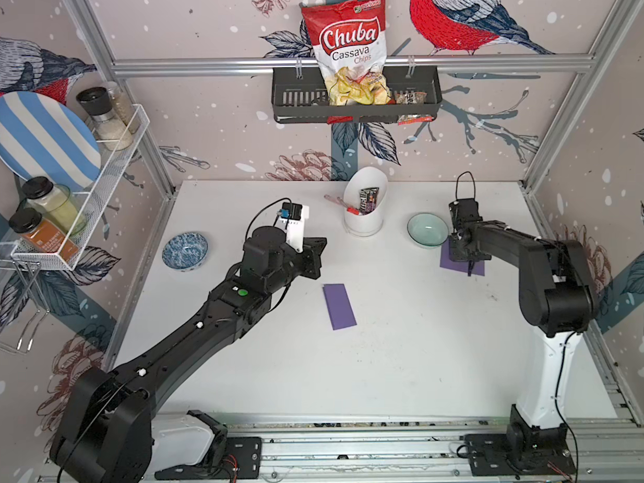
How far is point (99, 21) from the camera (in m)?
0.877
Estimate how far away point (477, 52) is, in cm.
97.1
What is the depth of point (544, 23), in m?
0.902
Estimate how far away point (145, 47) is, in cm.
92.2
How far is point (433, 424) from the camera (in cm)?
81.5
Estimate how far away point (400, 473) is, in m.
0.739
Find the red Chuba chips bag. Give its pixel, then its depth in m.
(349, 38), 0.815 m
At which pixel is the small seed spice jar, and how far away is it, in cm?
(121, 102), 86.1 cm
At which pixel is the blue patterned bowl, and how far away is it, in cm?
(186, 251), 106.6 cm
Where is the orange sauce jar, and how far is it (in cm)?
(45, 236), 62.5 cm
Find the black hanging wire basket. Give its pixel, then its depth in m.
(299, 94), 0.961 m
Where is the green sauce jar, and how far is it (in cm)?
(56, 203), 65.8 cm
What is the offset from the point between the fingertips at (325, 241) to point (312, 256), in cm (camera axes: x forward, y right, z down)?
-10.7, -2.3, 2.1
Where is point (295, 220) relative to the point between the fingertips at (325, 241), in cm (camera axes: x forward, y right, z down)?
-10.4, -5.5, -4.7
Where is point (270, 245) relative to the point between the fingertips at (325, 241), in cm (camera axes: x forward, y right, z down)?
-20.1, -8.7, -0.8
